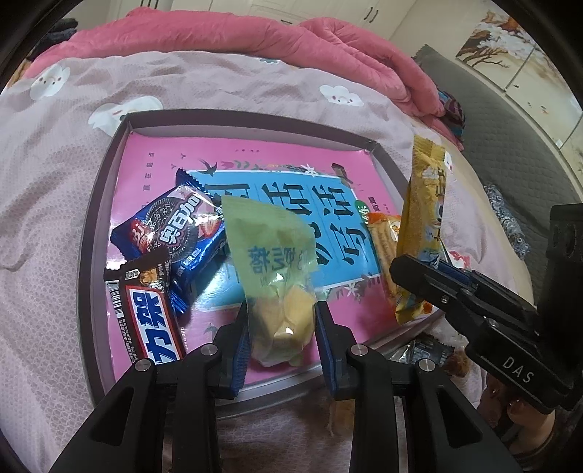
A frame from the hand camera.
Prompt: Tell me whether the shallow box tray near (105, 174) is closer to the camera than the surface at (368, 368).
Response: no

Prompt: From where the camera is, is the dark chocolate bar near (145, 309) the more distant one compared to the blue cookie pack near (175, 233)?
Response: no

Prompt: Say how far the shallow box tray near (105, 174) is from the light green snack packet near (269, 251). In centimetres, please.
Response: about 12.9 cm

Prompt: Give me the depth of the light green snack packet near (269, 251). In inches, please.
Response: about 3.9 in

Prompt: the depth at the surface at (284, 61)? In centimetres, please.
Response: about 47.5 cm

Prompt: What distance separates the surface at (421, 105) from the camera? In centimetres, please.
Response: about 77.6 cm

